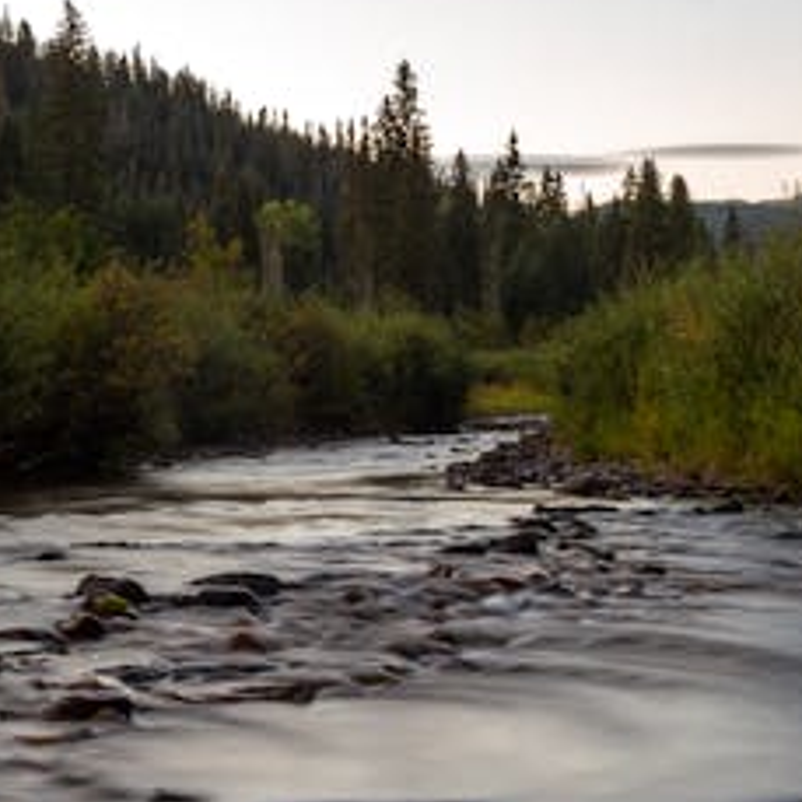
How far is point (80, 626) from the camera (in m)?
6.957
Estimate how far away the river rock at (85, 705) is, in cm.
515.2
